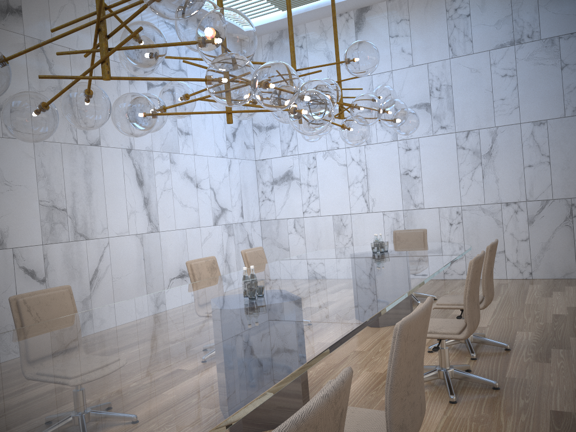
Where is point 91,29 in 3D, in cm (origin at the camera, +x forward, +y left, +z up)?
(682, 268, 255)

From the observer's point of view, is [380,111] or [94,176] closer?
[380,111]

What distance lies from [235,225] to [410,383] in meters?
7.73

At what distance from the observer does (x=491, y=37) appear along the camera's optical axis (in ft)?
26.6

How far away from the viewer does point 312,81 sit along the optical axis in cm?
338

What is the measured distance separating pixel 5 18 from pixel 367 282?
514 centimetres

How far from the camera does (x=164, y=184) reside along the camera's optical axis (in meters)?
7.89

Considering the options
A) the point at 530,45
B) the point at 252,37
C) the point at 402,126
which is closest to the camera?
the point at 252,37

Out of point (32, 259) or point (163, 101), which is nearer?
point (163, 101)

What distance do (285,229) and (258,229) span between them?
584 mm

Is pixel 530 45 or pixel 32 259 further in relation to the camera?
pixel 530 45

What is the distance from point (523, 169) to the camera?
7.99 metres

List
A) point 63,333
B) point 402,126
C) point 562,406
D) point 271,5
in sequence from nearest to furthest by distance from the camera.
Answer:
1. point 63,333
2. point 562,406
3. point 402,126
4. point 271,5

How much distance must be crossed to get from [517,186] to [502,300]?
2.32 m

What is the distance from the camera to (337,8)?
9.04 metres

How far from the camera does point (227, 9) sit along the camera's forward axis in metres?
2.23

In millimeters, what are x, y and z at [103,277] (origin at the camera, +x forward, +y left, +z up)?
(6720, 2482, -830)

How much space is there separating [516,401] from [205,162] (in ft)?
21.7

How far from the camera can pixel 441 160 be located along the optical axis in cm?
858

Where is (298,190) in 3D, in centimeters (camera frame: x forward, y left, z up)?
(990, -22, 50)

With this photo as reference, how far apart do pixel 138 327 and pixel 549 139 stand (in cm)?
723

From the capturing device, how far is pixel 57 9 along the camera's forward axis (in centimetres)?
636

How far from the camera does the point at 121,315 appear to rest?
3.21 meters
